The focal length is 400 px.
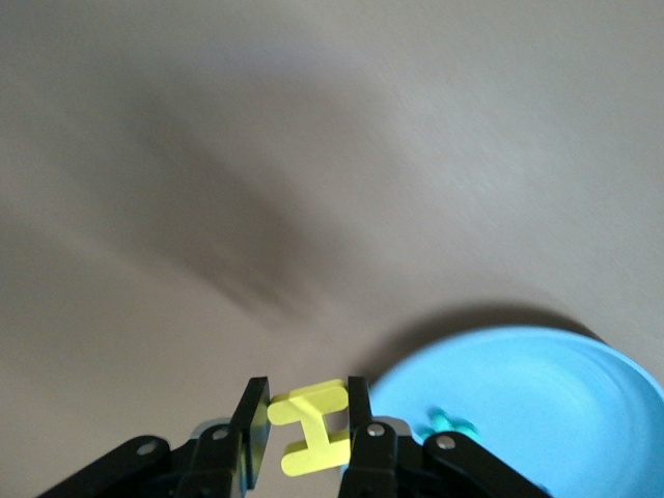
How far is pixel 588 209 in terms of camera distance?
214 millimetres

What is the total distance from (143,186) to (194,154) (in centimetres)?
3.5

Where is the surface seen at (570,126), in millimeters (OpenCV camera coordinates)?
(120, -63, 202)

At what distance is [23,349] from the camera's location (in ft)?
0.856

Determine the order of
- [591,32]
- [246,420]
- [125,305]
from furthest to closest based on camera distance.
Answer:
[125,305]
[591,32]
[246,420]

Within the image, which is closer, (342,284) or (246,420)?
(246,420)

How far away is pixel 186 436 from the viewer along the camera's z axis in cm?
27.6

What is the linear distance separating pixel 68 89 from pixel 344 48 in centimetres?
14.6

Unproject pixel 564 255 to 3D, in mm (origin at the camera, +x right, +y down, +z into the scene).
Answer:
(129, 3, 222)

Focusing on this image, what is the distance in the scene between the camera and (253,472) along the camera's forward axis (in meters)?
0.126

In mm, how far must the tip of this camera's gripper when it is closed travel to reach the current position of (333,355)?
86

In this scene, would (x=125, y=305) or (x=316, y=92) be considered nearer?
(x=316, y=92)

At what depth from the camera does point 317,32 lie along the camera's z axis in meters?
0.194

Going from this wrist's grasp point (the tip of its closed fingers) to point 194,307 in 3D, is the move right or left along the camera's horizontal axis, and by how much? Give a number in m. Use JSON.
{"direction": "left", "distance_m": 0.074}

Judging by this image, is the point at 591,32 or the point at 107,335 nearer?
the point at 591,32

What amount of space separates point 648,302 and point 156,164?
0.946ft

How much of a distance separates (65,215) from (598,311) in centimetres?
31.4

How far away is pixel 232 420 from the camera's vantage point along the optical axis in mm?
126

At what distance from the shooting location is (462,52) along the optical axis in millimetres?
194

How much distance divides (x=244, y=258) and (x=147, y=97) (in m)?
0.099

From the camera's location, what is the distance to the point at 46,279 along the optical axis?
0.244 m

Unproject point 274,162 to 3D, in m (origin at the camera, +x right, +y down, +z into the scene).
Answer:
(-0.032, -0.047, 0.215)

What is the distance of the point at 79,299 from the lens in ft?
0.810

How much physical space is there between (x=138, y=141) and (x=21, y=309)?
139mm

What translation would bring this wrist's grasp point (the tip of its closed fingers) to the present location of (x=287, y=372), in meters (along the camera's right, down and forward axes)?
(-0.019, 0.018, 0.091)

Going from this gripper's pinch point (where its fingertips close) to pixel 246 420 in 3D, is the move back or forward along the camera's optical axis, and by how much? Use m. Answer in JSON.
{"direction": "back", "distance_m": 0.038}

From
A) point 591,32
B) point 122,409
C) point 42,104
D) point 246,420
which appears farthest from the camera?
point 122,409
